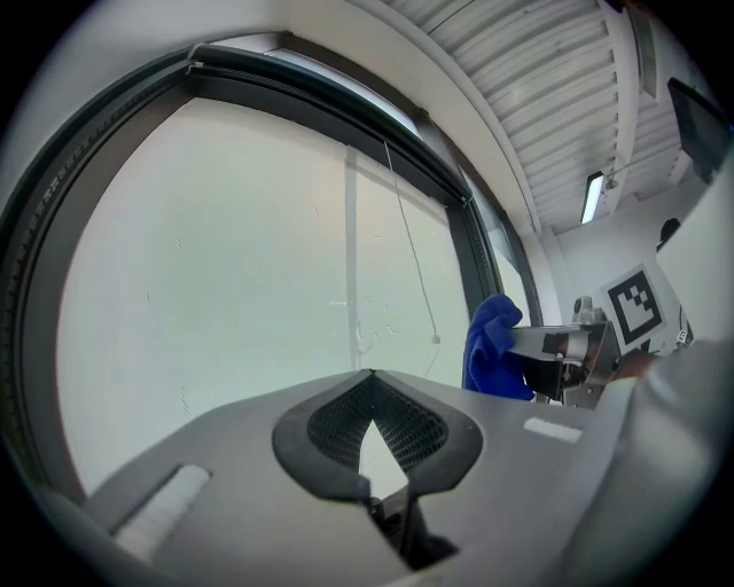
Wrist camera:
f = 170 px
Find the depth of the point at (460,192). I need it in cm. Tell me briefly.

The depth of the point at (460,192) is 49.3 cm.

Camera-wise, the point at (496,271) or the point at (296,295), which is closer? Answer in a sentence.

For the point at (496,271) versus the point at (296,295), closer to the camera is the point at (296,295).

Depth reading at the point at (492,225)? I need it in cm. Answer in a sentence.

In this image, the depth of the point at (492,225) is roughly 144.1 cm.

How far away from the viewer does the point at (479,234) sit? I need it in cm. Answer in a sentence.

The point at (479,234) lies at roughly 47.7 cm from the camera.

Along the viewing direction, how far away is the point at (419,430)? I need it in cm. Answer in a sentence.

The z-distance from the camera to the point at (419,430) is 6.6 cm.

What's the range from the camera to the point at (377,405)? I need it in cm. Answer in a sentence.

The point at (377,405) lies at roughly 9.5 cm from the camera.

